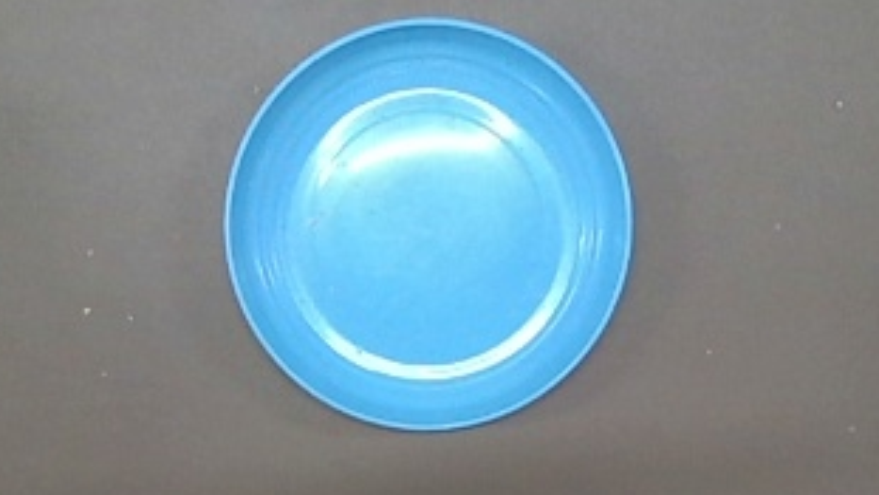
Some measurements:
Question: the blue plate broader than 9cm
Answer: yep

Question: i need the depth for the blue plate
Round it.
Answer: about 55cm

